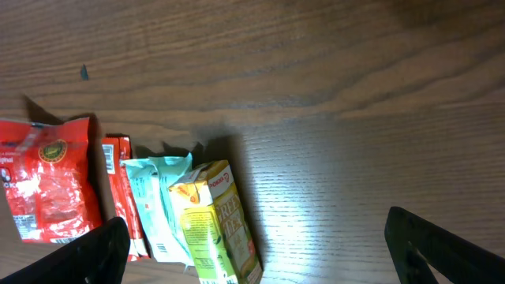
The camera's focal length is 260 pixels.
the red snack packet located at 116,146 left-right relation to gripper ... Left.
end effector approach distance the package located at 51,197 ... 0.155 metres.
measured fingertip distance to the pale green packet located at 146,170 ... 0.196 metres.
camera-to-red snack packet located at 116,146 distance ... 0.281 metres.
left or right from the gripper to the package located at 51,197 ... Left.
